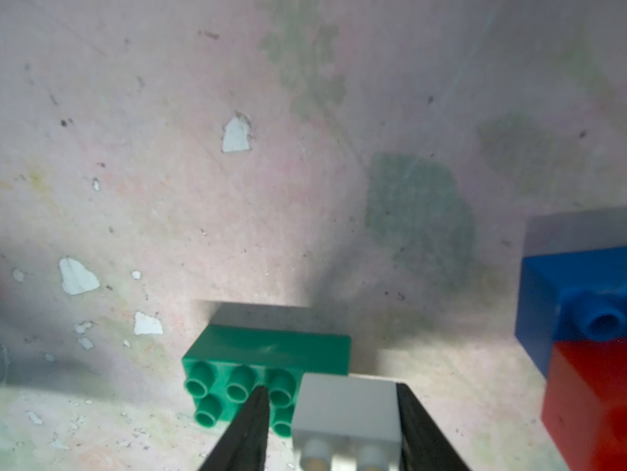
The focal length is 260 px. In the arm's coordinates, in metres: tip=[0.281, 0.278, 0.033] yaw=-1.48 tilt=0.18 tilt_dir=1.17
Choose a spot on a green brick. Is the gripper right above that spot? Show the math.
Green brick: at (236, 358)
Going straight down, the gripper lands at: (326, 379)
Error right in the picture ~ -0.036 m
Error up in the picture ~ 0.003 m
Picture right, in the arm's axes = (cos(yaw), sin(yaw)) = (cos(-1.48), sin(-1.48)) = (0.091, -0.996)
Picture up, in the arm's axes = (-sin(yaw), cos(yaw)) = (0.996, 0.091)
Move = error right * picture right + error up * picture up = -0.036 * (0.091, -0.996) + 0.003 * (0.996, 0.091) = (0.000, 0.036) m
New position = tip + move = (0.281, 0.278) + (0.000, 0.036) = (0.281, 0.314) m
Distance to move = sqrt(0.000**2 + 0.036**2) = 0.036 m
Lined up (within 0.02 m)? 0.036 >= 0.02, so no
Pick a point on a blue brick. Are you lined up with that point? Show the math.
Blue brick: at (604, 295)
Going straight down, the gripper lands at: (326, 379)
Error right in the picture ~ 0.073 m
Error up in the picture ~ 0.045 m
Picture right, in the arm's axes = (cos(yaw), sin(yaw)) = (cos(-1.48), sin(-1.48)) = (0.091, -0.996)
Picture up, in the arm's axes = (-sin(yaw), cos(yaw)) = (0.996, 0.091)
Move = error right * picture right + error up * picture up = 0.073 * (0.091, -0.996) + 0.045 * (0.996, 0.091) = (0.051, -0.069) m
New position = tip + move = (0.281, 0.278) + (0.051, -0.069) = (0.332, 0.209) m
Distance to move = sqrt(0.051**2 + (-0.069)**2) = 0.086 m
Lined up (within 0.02 m)? 0.086 >= 0.02, so no
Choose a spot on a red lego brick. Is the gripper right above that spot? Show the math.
Red lego brick: at (620, 403)
Going straight down, the gripper lands at: (326, 379)
Error right in the picture ~ 0.070 m
Error up in the picture ~ 0.028 m, ignoring height (the point only appears below the landing spot because of the viewpoint)
Picture right, in the arm's axes = (cos(yaw), sin(yaw)) = (cos(-1.48), sin(-1.48)) = (0.091, -0.996)
Picture up, in the arm's axes = (-sin(yaw), cos(yaw)) = (0.996, 0.091)
Move = error right * picture right + error up * picture up = 0.070 * (0.091, -0.996) + 0.028 * (0.996, 0.091) = (0.034, -0.067) m
New position = tip + move = (0.281, 0.278) + (0.034, -0.067) = (0.315, 0.211) m
Distance to move = sqrt(0.034**2 + (-0.067)**2) = 0.075 m
Lined up (within 0.02 m)? 0.075 >= 0.02, so no
